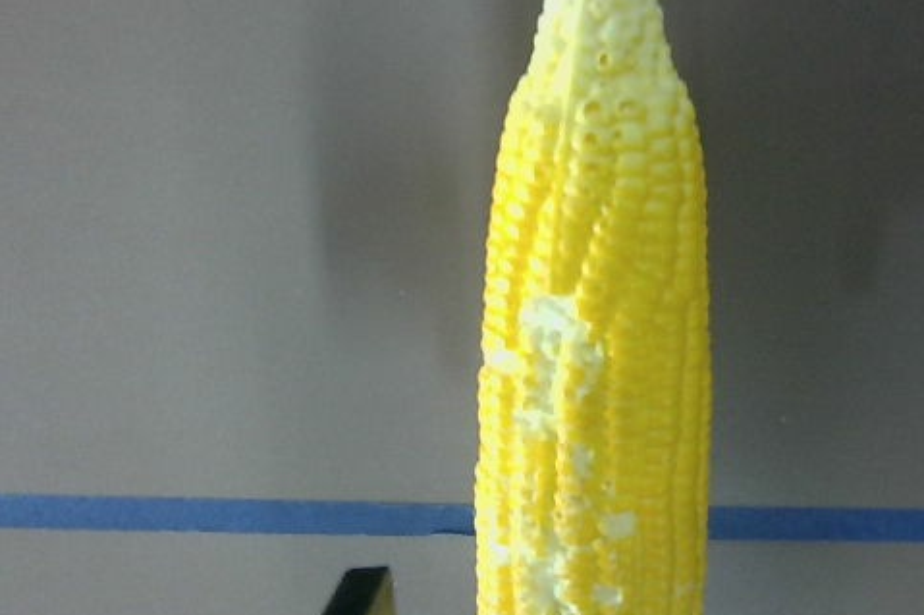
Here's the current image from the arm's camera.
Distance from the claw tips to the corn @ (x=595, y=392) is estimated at 3.6 centimeters.
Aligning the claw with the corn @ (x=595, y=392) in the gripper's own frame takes 1.2 centimeters to the left and 3.1 centimeters up.
